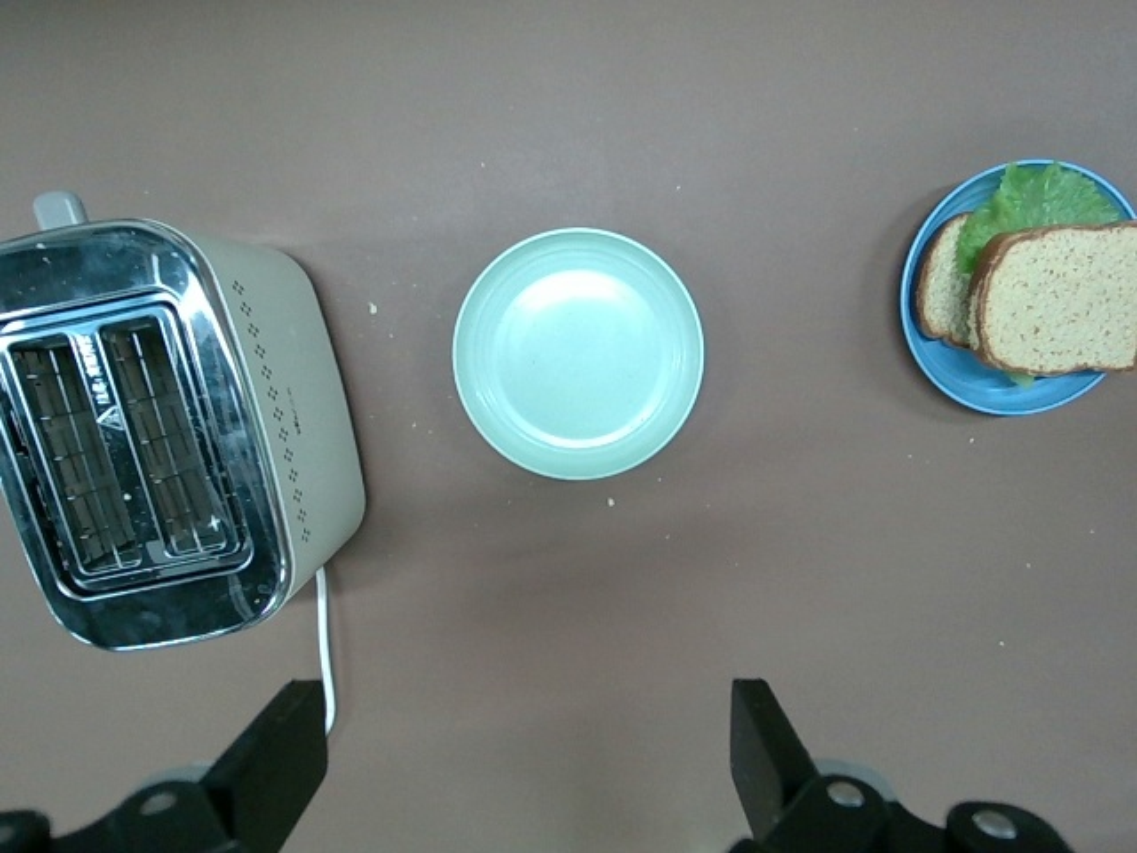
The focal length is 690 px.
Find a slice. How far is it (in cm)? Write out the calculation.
Location: (1052, 288)
Opposite edges: (1054, 226), (1054, 374)
Span in pixels = 374 − 226 = 148 px
Physical span ≈ 11.4 cm
Distance = focal length × physical span ÷ span in pixels = 690 × 11.4 ÷ 148 = 53.1 cm
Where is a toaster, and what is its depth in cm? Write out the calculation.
Location: (180, 461)
Opposite edges: (182, 231), (182, 642)
Span in pixels = 642 − 231 = 411 px
Physical span ≈ 24.0 cm
Distance = focal length × physical span ÷ span in pixels = 690 × 24.0 ÷ 411 = 40.3 cm
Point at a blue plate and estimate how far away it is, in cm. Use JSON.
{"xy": [953, 368], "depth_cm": 56.1}
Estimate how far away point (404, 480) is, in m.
0.584
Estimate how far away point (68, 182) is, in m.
0.539
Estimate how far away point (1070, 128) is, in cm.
54.1
